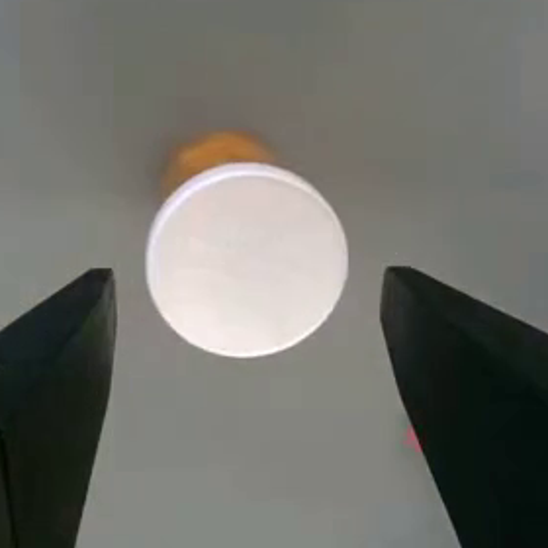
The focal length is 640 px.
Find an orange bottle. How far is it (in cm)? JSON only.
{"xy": [245, 257], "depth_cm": 14.5}
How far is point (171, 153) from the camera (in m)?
0.20
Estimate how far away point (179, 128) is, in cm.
19.7
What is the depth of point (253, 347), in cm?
14.9
